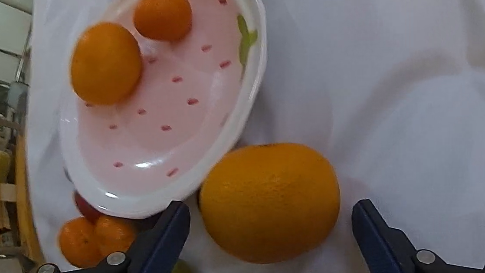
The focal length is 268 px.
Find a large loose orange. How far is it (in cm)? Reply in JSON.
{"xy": [270, 188], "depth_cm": 9.9}
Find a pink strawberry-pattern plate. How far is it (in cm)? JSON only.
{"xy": [255, 88], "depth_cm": 13.3}
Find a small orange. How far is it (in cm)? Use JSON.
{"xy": [163, 15], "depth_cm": 16.0}
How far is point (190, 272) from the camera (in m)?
0.144
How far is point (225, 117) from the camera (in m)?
0.152
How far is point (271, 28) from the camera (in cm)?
15.6
